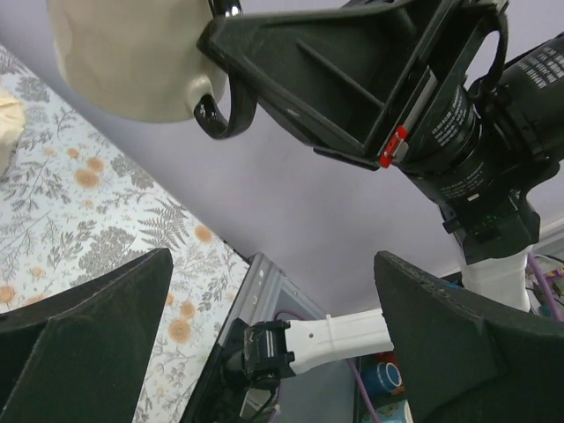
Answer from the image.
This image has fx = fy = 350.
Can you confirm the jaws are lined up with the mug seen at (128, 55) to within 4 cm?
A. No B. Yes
A.
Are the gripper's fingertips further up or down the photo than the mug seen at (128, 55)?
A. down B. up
A.
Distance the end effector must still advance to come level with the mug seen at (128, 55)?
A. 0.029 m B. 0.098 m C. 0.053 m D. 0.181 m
C.
